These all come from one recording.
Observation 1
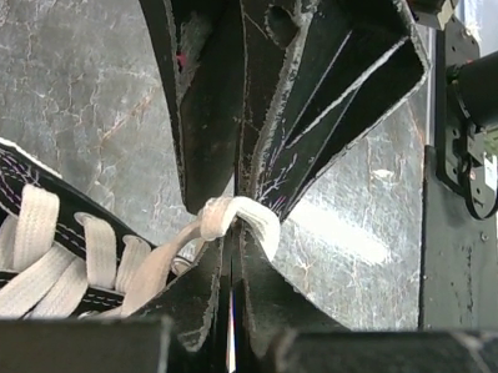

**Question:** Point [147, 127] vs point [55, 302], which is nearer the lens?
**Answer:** point [55, 302]

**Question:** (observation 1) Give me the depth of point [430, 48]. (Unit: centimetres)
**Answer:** 47.5

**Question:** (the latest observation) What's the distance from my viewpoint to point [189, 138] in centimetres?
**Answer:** 15.4

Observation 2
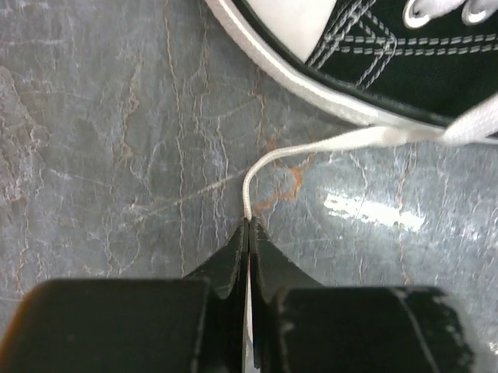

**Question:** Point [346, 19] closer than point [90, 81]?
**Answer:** Yes

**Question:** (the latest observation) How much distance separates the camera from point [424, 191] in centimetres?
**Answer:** 14.1

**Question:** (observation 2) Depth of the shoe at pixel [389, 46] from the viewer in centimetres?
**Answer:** 9.4

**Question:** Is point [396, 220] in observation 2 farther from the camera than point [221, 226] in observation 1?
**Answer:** Yes

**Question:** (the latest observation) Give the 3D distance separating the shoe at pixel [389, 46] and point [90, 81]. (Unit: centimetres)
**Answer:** 12.8

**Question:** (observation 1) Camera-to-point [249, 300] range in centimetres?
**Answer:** 8.9

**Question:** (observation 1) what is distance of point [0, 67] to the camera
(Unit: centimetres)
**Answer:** 19.6

